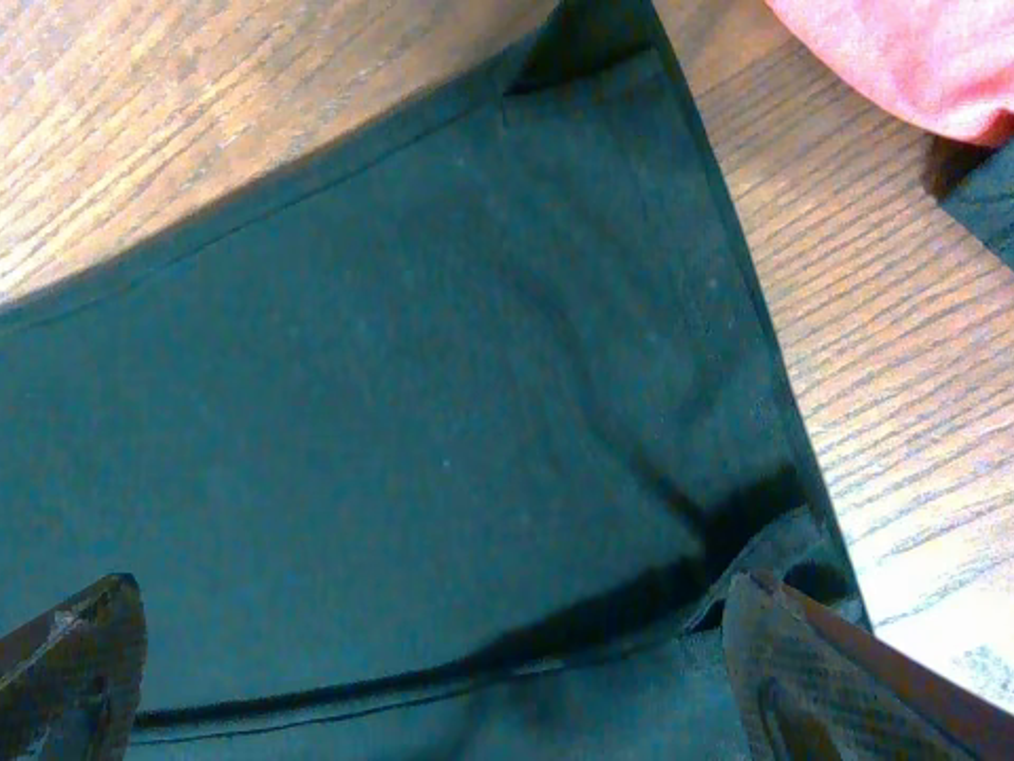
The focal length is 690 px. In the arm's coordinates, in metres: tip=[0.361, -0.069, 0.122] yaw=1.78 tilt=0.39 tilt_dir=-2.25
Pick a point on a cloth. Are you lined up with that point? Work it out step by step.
Cloth: at (953, 62)
Going straight down, the gripper lands at: (533, 434)
Error right in the picture ≈ 0.100 m
Error up in the picture ≈ 0.101 m
Picture right, in the arm's axes = (cos(yaw), sin(yaw)) = (cos(1.78), sin(1.78)) = (-0.208, 0.978)
Picture up, in the arm's axes = (-sin(yaw), cos(yaw)) = (-0.978, -0.208)
Move = error right × picture right + error up × picture up = 0.100 × (-0.208, 0.978) + 0.101 × (-0.978, -0.208) = (-0.120, 0.077) m
Target = tip + move = (0.361, -0.069) + (-0.120, 0.077) = (0.241, 0.008) m
Length of the move = √((-0.120)² + 0.077²) = 0.143 m
Lined up (within 0.02 m)? 0.143 ≥ 0.02, so no
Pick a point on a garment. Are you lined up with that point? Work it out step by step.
Garment: at (400, 413)
Going straight down, the gripper lands at: (533, 434)
Error right in the picture ≈ -0.046 m
Error up in the picture ≈ 0.006 m
Picture right, in the arm's axes = (cos(yaw), sin(yaw)) = (cos(1.78), sin(1.78)) = (-0.208, 0.978)
Picture up, in the arm's axes = (-sin(yaw), cos(yaw)) = (-0.978, -0.208)
Move = error right × picture right + error up × picture up = -0.046 × (-0.208, 0.978) + 0.006 × (-0.978, -0.208) = (0.004, -0.046) m
Target = tip + move = (0.361, -0.069) + (0.004, -0.046) = (0.365, -0.115) m
Length of the move = √(0.004² + (-0.046)²) = 0.046 m
Lined up (within 0.02 m)? 0.046 ≥ 0.02, so no
